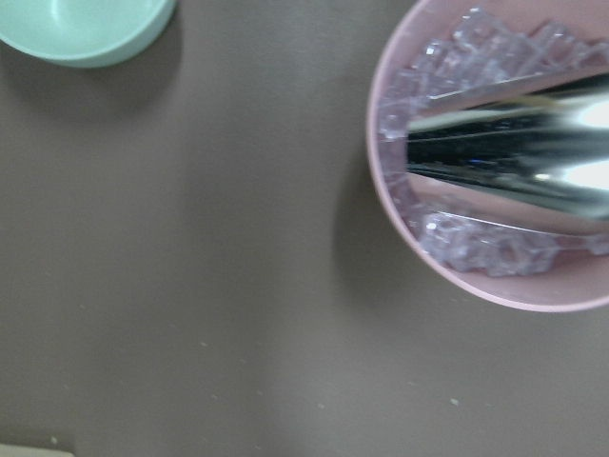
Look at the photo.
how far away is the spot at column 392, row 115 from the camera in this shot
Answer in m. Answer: 0.263
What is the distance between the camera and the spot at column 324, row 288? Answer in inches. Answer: 12.9
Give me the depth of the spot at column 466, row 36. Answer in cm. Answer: 28.1
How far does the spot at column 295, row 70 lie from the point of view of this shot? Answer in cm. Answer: 33.5
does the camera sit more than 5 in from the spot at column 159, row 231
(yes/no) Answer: yes
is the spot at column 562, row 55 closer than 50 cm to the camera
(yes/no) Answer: yes
